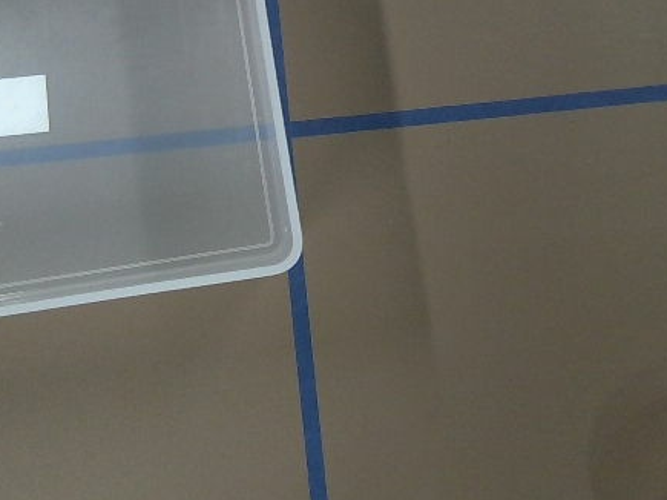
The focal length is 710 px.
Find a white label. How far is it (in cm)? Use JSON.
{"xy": [9, 106], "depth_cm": 43.1}
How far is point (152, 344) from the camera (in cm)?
41.9
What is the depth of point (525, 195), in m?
0.43
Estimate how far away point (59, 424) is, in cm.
41.4
